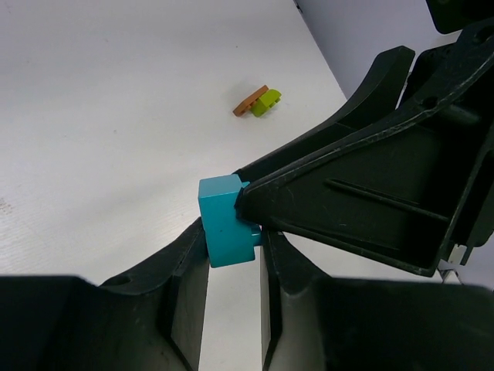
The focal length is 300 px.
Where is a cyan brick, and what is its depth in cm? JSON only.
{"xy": [224, 220], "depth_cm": 12.1}
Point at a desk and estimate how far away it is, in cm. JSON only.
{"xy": [116, 115], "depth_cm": 36.5}
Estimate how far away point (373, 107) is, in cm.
15.4
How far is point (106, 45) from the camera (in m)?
0.387
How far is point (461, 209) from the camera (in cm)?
11.8
